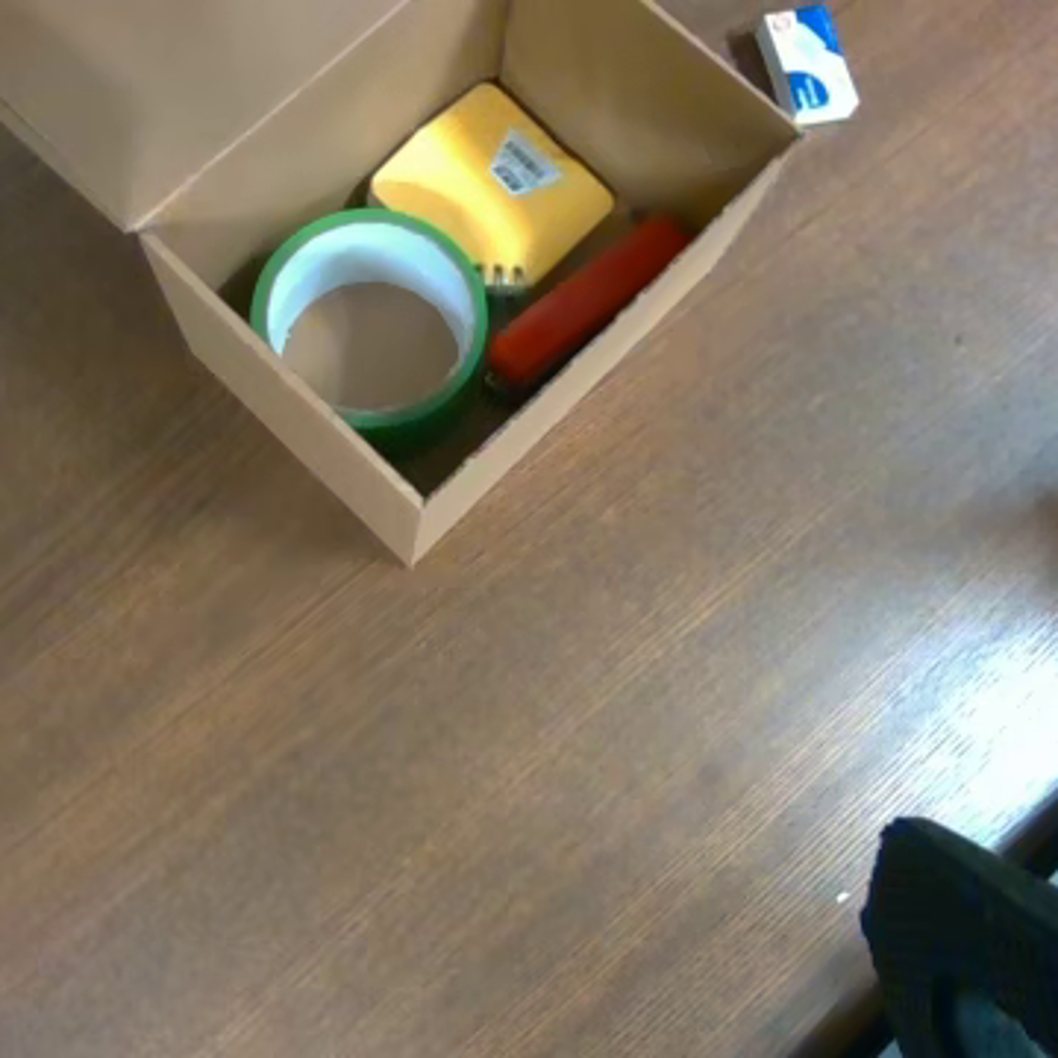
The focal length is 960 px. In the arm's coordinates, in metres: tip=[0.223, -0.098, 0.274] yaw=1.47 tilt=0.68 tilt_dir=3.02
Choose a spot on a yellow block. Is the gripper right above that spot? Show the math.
Yellow block: at (483, 174)
Going straight down, the gripper lands at: (402, 781)
Gap right in the image ≈ 0.032 m
Gap up in the image ≈ 0.250 m
Image right, in the arm's axes = (cos(yaw), sin(yaw)) = (cos(1.47), sin(1.47)) = (0.101, 0.995)
Image up, in the arm's axes = (-sin(yaw), cos(yaw)) = (-0.995, 0.101)
Move = gap right · image right + gap up · image up = 0.032 · (0.101, 0.995) + 0.250 · (-0.995, 0.101) = (-0.246, 0.057) m
Target = tip + move = (0.223, -0.098) + (-0.246, 0.057) = (-0.023, -0.041) m
Length of the move = √((-0.246)² + 0.057²) = 0.253 m
Lined up (within 0.02 m)? 0.253 ≥ 0.02, so no
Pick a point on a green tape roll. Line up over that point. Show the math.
Green tape roll: at (365, 245)
Going straight down, the gripper lands at: (402, 781)
Gap right in the image ≈ -0.017 m
Gap up in the image ≈ 0.210 m
Image right, in the arm's axes = (cos(yaw), sin(yaw)) = (cos(1.47), sin(1.47)) = (0.101, 0.995)
Image up, in the arm's axes = (-sin(yaw), cos(yaw)) = (-0.995, 0.101)
Move = gap right · image right + gap up · image up = -0.017 · (0.101, 0.995) + 0.210 · (-0.995, 0.101) = (-0.211, 0.004) m
Target = tip + move = (0.223, -0.098) + (-0.211, 0.004) = (0.012, -0.094) m
Length of the move = √((-0.211)² + 0.004²) = 0.211 m
Lined up before moving (within 0.02 m)? 0.211 ≥ 0.02, so no
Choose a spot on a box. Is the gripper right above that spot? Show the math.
Box: at (216, 113)
Going straight down, the gripper lands at: (402, 781)
Gap right in the image ≈ -0.067 m
Gap up in the image ≈ 0.224 m
Image right, in the arm's axes = (cos(yaw), sin(yaw)) = (cos(1.47), sin(1.47)) = (0.101, 0.995)
Image up, in the arm's axes = (-sin(yaw), cos(yaw)) = (-0.995, 0.101)
Move = gap right · image right + gap up · image up = -0.067 · (0.101, 0.995) + 0.224 · (-0.995, 0.101) = (-0.230, -0.044) m
Target = tip + move = (0.223, -0.098) + (-0.230, -0.044) = (-0.007, -0.142) m
Length of the move = √((-0.230)² + (-0.044)²) = 0.234 m
Lined up (within 0.02 m)? 0.234 ≥ 0.02, so no
